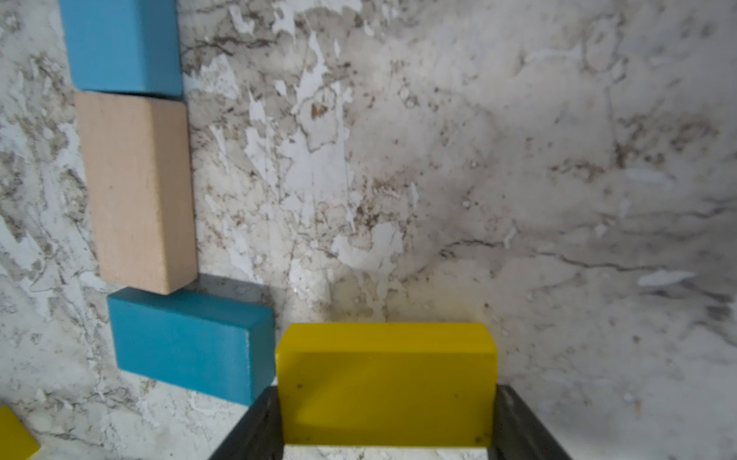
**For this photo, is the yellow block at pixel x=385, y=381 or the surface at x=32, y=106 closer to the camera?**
yellow block at pixel x=385, y=381

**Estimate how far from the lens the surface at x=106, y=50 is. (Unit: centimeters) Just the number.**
9.4

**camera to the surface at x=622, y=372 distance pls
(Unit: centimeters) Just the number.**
9.0

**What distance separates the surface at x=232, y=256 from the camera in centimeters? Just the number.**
11.7

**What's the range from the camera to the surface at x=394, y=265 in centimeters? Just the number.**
10.1

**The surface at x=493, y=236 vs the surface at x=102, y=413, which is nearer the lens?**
surface at x=493, y=236

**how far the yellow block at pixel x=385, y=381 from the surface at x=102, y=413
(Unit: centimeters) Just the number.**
16.2

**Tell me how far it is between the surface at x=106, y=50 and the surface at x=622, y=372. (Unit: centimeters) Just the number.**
17.3

